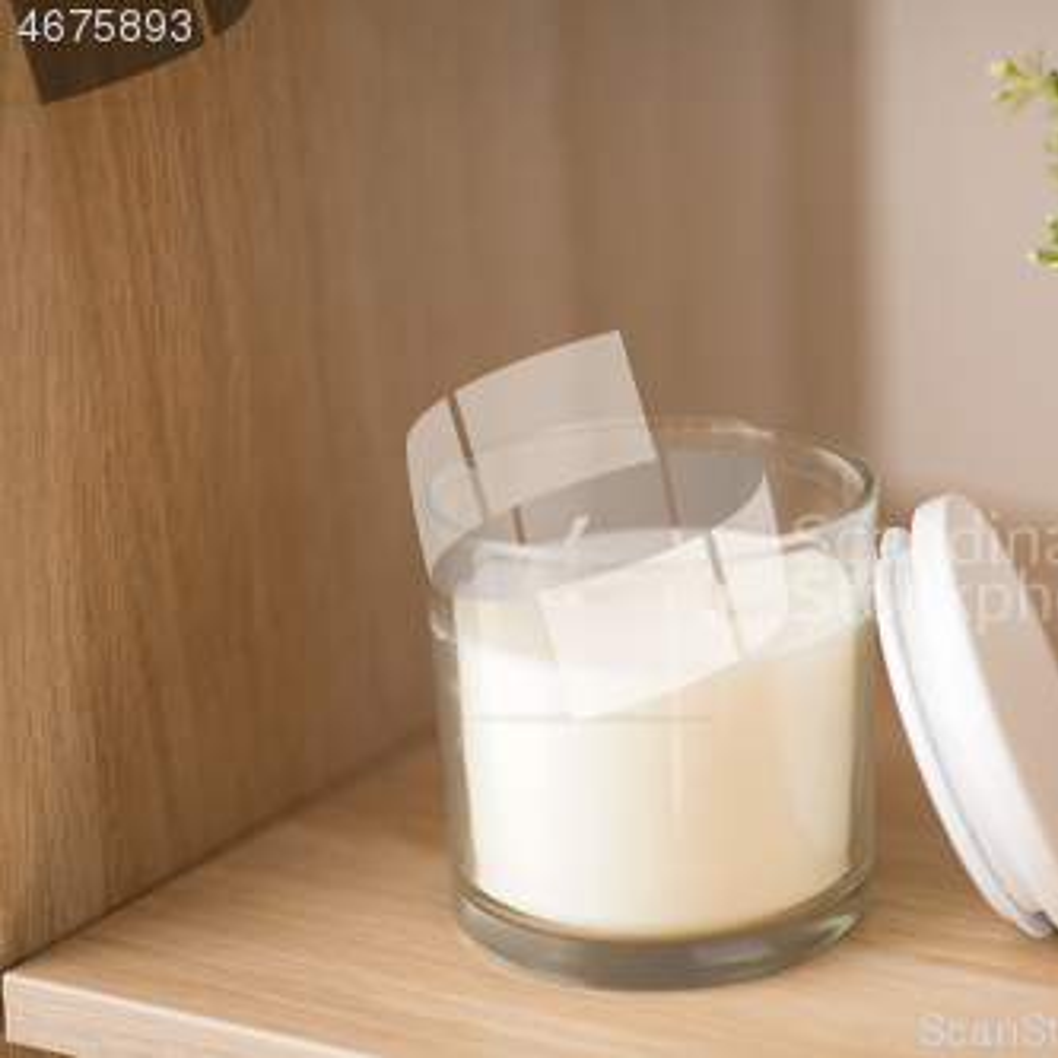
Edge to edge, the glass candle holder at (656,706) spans 9cm.
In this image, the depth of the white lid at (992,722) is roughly 50cm.
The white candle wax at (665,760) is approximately 8cm in width.
